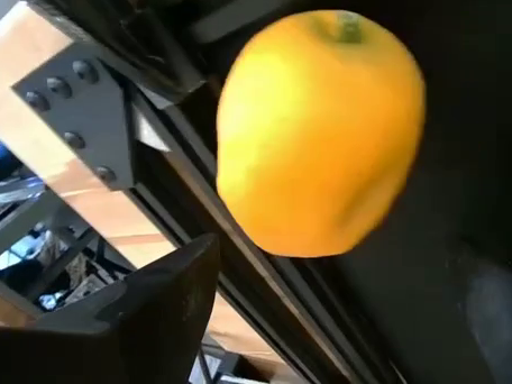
Could you tell me the width of the yellow fruit, in cm? Tell me briefly.
About 4.6 cm.
Along the viewing direction, how far away is the yellow fruit, in cm? Tell me briefly.
Around 7.2 cm.
